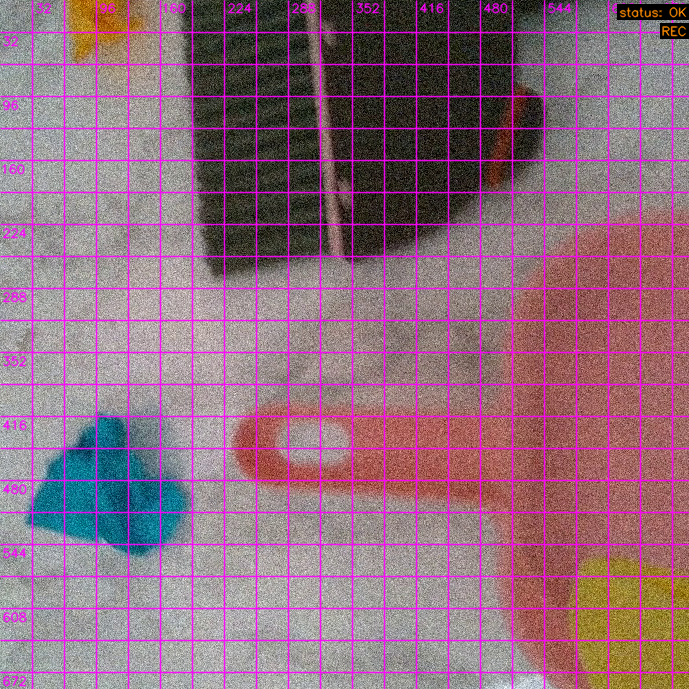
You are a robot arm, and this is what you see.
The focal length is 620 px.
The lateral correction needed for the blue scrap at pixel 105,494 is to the left.
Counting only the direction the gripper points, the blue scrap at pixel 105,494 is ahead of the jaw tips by 13 centimeters.
